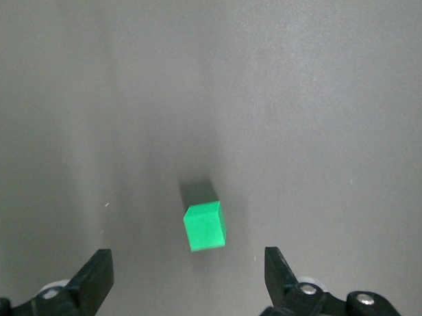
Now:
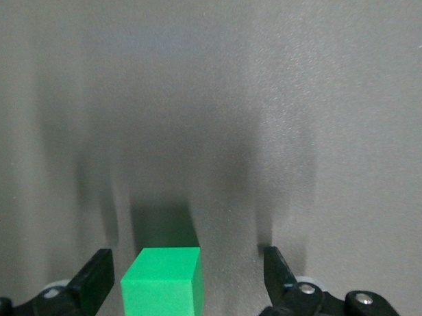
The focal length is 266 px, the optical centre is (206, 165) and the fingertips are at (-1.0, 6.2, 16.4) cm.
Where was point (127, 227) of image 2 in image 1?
[177, 195]
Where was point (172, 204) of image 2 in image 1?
[201, 179]
